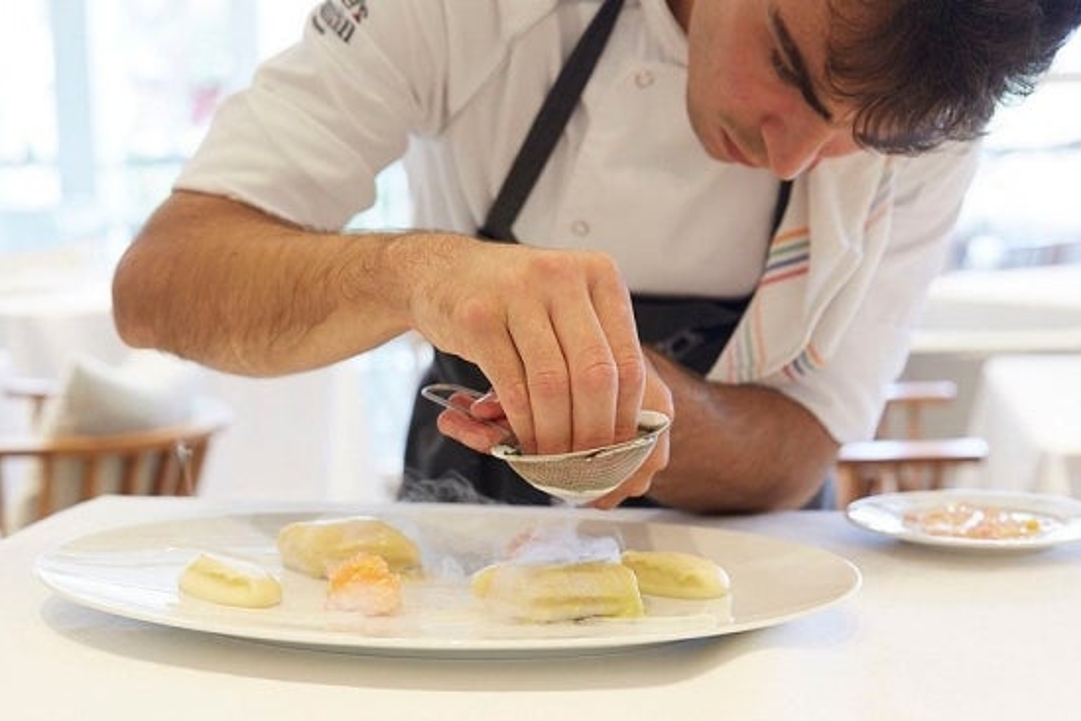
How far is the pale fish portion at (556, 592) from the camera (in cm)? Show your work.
Edges: (470, 592), (640, 592)
Physical size: about 9.6 cm
Size in the image = 640 - 470 = 170 px
Focal length: about 1710 px
Distance = focal length * physical size / size in the image = 1710 * 9.6 / 170 = 96.6 cm
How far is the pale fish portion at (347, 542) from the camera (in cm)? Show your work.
Edges: (278, 550), (414, 542)
Physical size: about 8.7 cm
Size in the image = sqrt((414 - 278)^2 + (550 - 542)^2) = 136 px
Distance = focal length * physical size / size in the image = 1710 * 8.7 / 136 = 109.4 cm
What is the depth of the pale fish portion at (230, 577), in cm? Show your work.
Edges: (182, 570), (282, 596)
Physical size: about 6.1 cm
Size in the image = sqrt((282 - 182)^2 + (596 - 570)^2) = 103 px
Distance = focal length * physical size / size in the image = 1710 * 6.1 / 103 = 101.3 cm
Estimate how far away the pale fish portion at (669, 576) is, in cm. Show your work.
Edges: (634, 574), (729, 578)
Physical size: about 5.8 cm
Size in the image = sqrt((729 - 634)^2 + (578 - 574)^2) = 95 px
Distance = focal length * physical size / size in the image = 1710 * 5.8 / 95 = 104.4 cm
